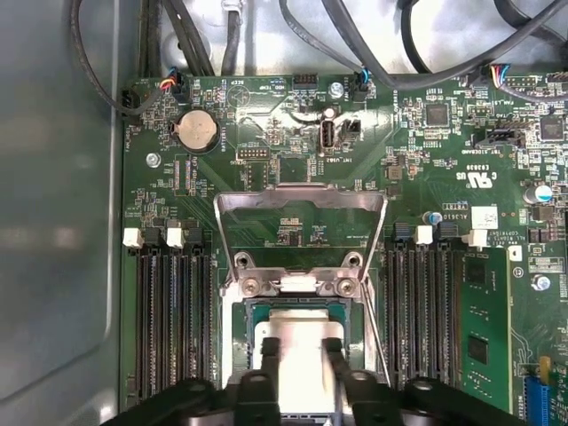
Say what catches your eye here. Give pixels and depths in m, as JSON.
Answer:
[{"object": "cpu cover", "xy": [302, 194], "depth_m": 0.174}, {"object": "green circuit board", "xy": [267, 133], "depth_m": 0.181}]

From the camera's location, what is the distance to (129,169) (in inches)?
7.16

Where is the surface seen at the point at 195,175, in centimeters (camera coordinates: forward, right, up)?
(18.1, -4.4, 2.1)

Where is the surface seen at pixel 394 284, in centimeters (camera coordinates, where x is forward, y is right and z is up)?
(17.3, 5.5, -3.3)

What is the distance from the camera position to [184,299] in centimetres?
17.5

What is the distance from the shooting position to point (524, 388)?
0.560ft

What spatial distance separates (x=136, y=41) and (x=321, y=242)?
0.498 feet

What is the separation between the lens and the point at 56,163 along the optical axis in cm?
13.4

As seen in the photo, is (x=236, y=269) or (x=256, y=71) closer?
(x=236, y=269)

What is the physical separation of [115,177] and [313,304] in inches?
4.63

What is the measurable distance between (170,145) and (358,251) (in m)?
0.110

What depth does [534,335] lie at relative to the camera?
6.77 inches

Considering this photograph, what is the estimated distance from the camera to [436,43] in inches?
7.68

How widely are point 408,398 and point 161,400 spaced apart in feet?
0.239

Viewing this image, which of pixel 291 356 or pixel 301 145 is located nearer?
pixel 291 356

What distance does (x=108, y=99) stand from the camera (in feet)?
0.519

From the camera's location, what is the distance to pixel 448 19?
0.644 feet

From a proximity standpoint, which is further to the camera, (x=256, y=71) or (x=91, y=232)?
(x=256, y=71)
